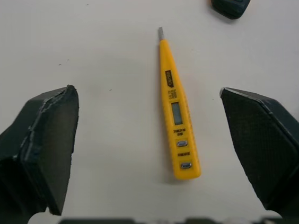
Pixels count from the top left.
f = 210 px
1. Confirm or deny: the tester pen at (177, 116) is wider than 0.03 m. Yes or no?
No
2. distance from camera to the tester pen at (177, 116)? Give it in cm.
The tester pen at (177, 116) sits about 14.2 cm away.
